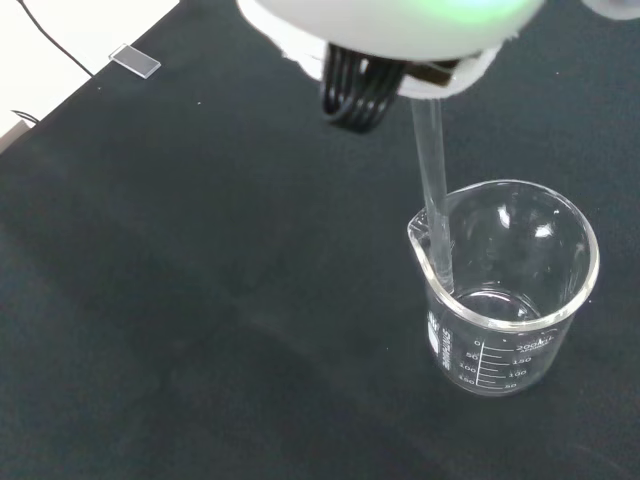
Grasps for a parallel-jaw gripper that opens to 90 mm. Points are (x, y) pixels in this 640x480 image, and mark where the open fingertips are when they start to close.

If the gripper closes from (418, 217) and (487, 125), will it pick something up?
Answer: Yes

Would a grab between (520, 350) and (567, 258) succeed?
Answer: No

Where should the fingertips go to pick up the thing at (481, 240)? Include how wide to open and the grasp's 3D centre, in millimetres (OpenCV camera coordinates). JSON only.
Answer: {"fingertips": [[399, 175], [465, 158]], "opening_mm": 25, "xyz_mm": [40, -27, 226]}

